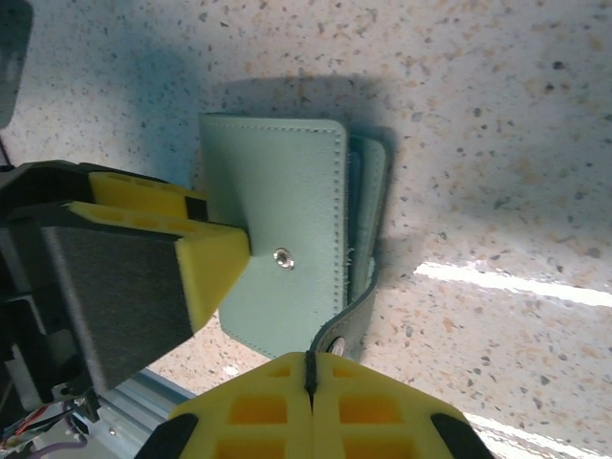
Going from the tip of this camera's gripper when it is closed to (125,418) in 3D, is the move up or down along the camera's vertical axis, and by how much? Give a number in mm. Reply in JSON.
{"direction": "down", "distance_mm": 151}

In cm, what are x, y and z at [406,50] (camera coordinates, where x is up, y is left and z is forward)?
(5.5, -3.0, 11.2)

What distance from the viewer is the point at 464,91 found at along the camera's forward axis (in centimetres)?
10.7

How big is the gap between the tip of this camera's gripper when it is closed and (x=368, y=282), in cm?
5.4

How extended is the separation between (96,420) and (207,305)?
1.303ft

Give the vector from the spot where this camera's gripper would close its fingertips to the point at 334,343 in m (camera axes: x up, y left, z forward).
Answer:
(0.003, -0.006, 0.015)

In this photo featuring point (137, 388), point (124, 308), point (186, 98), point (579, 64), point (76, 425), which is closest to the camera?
point (579, 64)

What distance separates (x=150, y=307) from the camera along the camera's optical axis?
0.394 ft

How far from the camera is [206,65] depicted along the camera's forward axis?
159mm

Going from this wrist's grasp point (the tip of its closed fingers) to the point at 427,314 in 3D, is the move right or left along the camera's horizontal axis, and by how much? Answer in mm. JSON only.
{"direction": "right", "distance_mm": 44}

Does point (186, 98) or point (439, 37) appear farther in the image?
point (186, 98)

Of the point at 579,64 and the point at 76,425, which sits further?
the point at 76,425

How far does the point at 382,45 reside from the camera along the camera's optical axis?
116mm

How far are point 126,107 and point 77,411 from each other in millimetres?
418

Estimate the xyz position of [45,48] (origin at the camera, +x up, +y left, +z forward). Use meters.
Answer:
(0.113, 0.159, 0.226)

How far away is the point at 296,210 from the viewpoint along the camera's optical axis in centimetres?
13.5

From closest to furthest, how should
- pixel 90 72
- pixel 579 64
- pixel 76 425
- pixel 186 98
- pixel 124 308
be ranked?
pixel 579 64 → pixel 124 308 → pixel 186 98 → pixel 90 72 → pixel 76 425

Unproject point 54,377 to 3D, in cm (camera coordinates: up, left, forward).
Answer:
(-4.8, 8.5, 12.4)

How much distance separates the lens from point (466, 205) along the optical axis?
118 mm

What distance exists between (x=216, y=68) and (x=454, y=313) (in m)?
0.135

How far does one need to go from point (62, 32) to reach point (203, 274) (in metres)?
0.184

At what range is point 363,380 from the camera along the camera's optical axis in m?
0.074

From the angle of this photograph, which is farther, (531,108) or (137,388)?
(137,388)

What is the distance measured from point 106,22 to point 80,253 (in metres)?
0.142

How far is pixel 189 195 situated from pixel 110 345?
0.077 metres

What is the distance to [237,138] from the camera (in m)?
0.139

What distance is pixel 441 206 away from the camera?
12.3cm
